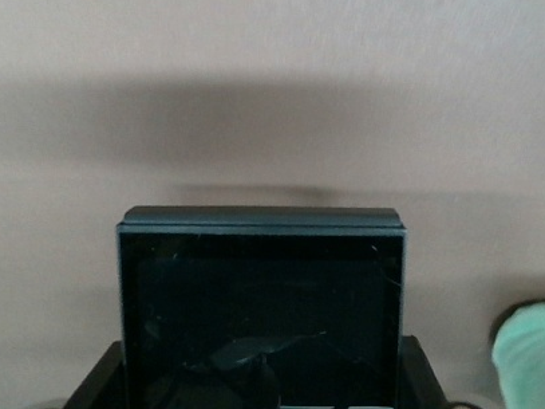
depth check: the surface at <216, 234> vs the surface at <141, 101>, which is farther
the surface at <141, 101>
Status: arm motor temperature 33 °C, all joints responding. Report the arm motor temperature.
The arm motor temperature is 33 °C.
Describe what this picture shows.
A dark, boxy object with a glossy black face is in front of a plain greyish-beige surface, with dark angled parts on both sides of it and something pale green at the right edge.
The surface at <401, 298> from the black square phone near <260, 326>, distance?
3.8 cm
what is distance of the surface at <91, 290> to the camera
20.5 cm
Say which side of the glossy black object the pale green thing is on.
The pale green thing is to the right of the glossy black object.
Estimate the camera's range to the black square phone near <260, 326>.
13.9 cm
